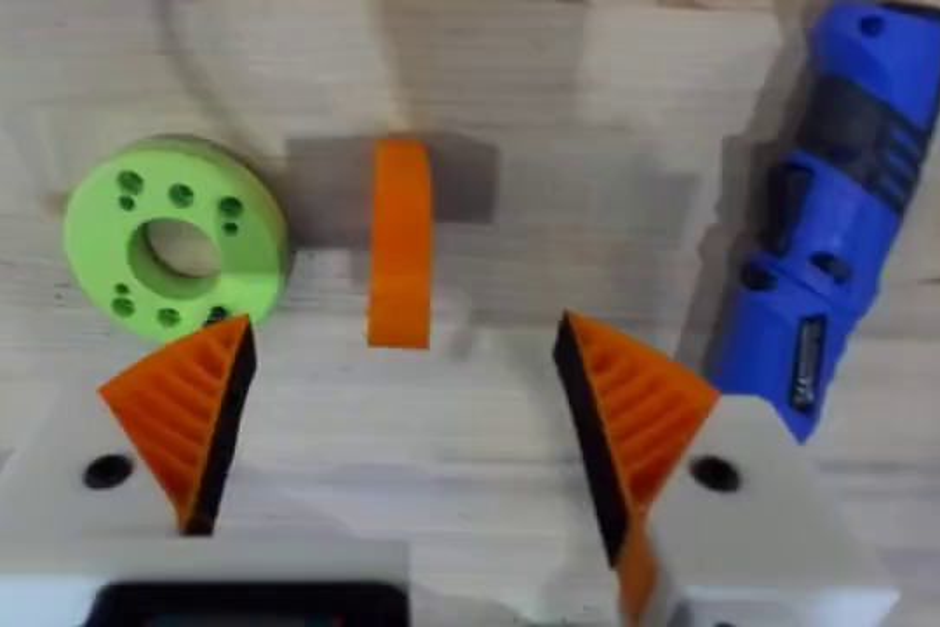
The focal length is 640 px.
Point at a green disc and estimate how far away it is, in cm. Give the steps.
Location: (173, 180)
Edges: (68, 258), (280, 216)
Span in pixels = √((280 − 68)² + (258 − 216)²) = 216 px
Physical span ≈ 8.9 cm
Distance = focal length × physical span ÷ span in pixels = 640 × 8.9 ÷ 216 = 26.4 cm
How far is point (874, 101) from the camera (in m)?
0.213
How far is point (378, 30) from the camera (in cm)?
23.4
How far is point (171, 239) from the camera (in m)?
0.275
